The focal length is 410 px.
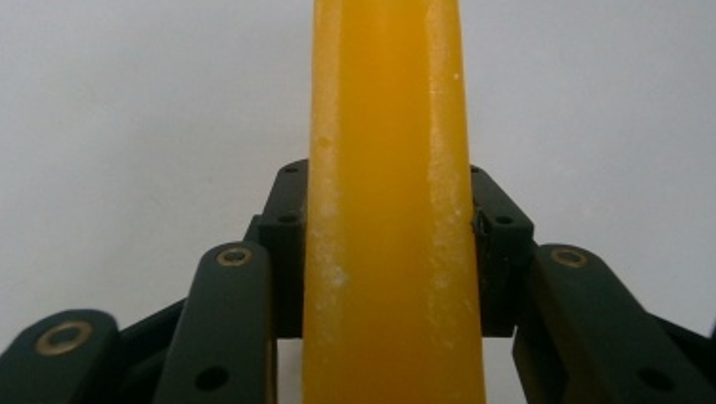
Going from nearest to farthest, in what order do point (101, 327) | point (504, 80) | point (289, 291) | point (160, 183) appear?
point (101, 327), point (289, 291), point (160, 183), point (504, 80)

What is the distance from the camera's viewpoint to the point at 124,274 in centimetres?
14.0

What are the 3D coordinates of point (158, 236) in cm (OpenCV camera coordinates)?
(-7.1, 1.2, 14.5)

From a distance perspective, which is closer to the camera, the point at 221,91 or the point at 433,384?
the point at 433,384

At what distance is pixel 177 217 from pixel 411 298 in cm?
10.4

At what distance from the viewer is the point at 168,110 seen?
15.6cm

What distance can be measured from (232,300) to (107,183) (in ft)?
0.364

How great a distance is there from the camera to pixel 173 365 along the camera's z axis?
2.09 inches

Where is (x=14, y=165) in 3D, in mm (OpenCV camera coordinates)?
(-124, -13, 146)

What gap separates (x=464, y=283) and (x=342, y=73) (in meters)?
0.052

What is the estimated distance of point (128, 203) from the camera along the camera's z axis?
5.76 inches

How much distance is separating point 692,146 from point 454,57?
14.4 centimetres

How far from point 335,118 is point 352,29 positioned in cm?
2.3

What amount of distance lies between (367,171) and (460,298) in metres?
0.030

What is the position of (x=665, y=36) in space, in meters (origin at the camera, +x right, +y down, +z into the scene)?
(0.138, -0.074, 0.186)

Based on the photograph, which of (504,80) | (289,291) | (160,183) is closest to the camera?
(289,291)

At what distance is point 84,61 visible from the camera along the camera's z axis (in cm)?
15.8

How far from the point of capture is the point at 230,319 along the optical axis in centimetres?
6.1

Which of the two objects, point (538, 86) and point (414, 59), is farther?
point (538, 86)

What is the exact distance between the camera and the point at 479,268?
0.082 metres

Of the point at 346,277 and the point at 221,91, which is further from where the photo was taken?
the point at 221,91

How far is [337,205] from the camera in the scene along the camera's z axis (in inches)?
3.20

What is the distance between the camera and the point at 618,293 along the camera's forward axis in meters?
0.067
